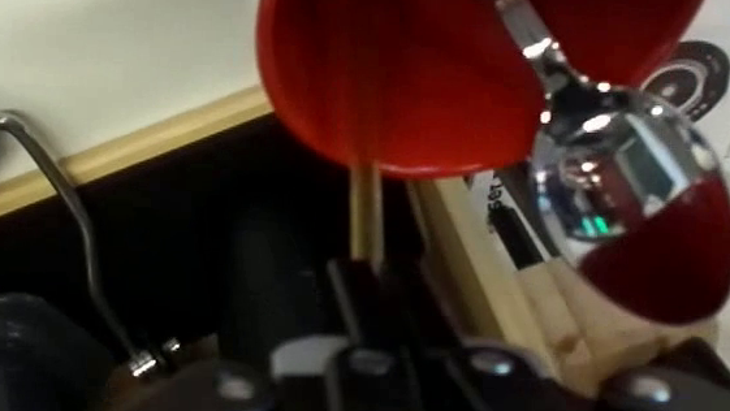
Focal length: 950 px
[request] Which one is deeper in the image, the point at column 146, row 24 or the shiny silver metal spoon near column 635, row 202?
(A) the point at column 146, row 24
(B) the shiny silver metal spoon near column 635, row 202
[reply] (A)
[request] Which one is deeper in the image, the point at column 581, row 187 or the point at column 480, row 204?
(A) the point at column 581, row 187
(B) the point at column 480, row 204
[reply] (B)
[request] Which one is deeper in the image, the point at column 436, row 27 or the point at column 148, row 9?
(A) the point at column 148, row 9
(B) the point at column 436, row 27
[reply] (A)
